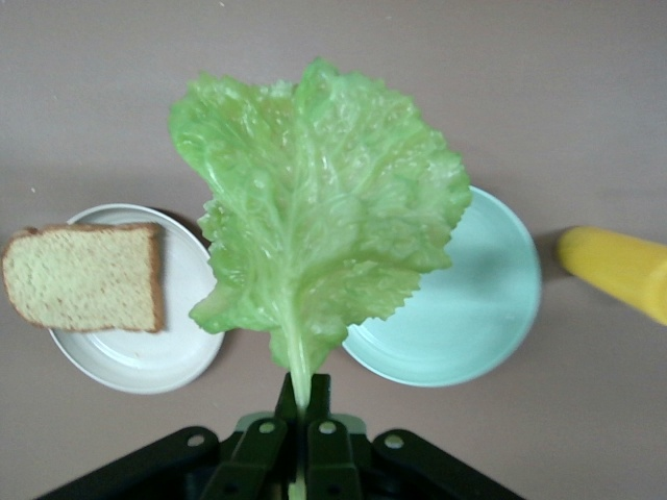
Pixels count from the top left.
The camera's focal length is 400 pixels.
How far is the spot at pixel <586, 234> from where the picture was taken? Give it in cm.

34.6 centimetres.

distance camera the spot at pixel <268, 134>
Give it in cm.

14.1 centimetres.

So is the spot at pixel <204, 86> further from the camera than 30 centimetres, would you say? Yes or no?

No.

Q: distance between the spot at pixel <647, 409> and the spot at pixel <562, 342>? Give it in cm.

11.3 centimetres.

How far off is the spot at pixel <586, 234> from the spot at pixel <268, 134>? Give it in cm.

31.6 centimetres.

Compute the depth of the spot at pixel <647, 409> in camera coordinates. Give it in cm.

40.2 centimetres.

I'm checking: the spot at pixel <584, 251> further than 40 centimetres from the camera? Yes or no?

No.

Estimate how far from the lens the spot at pixel <29, 474> is. Give it in cm.

48.8 centimetres.

